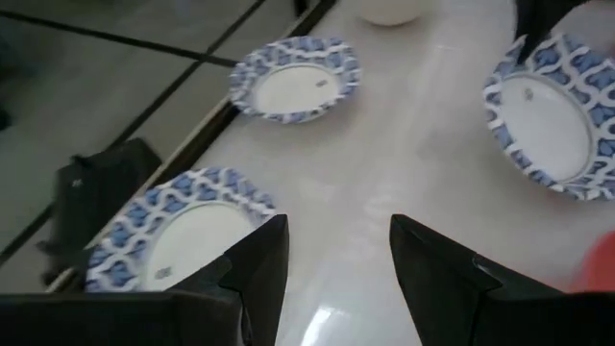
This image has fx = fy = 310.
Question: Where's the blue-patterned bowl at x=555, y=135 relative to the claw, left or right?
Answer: The blue-patterned bowl at x=555, y=135? right.

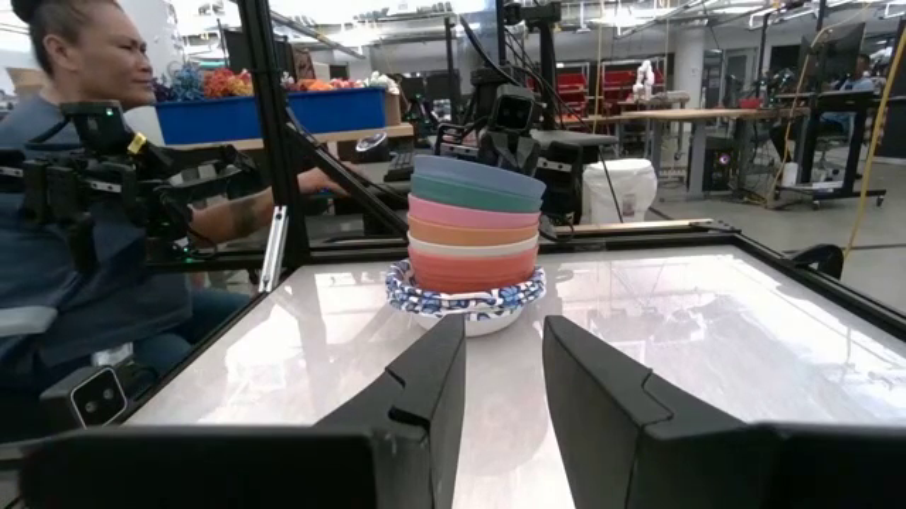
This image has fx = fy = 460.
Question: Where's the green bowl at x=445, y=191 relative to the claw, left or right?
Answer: The green bowl at x=445, y=191? left.

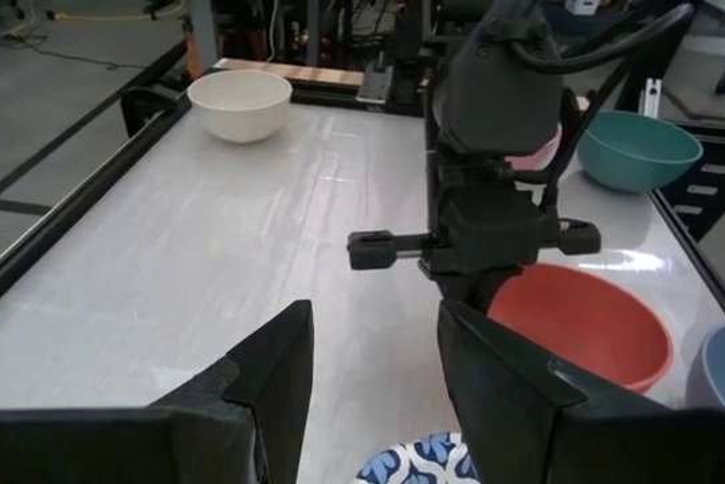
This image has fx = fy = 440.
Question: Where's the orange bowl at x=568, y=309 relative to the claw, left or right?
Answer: The orange bowl at x=568, y=309? right.

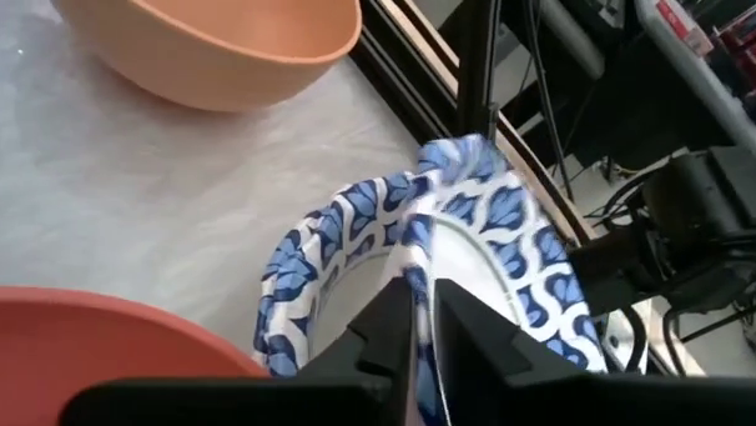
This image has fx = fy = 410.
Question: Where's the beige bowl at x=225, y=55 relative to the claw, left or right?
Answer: The beige bowl at x=225, y=55? left.

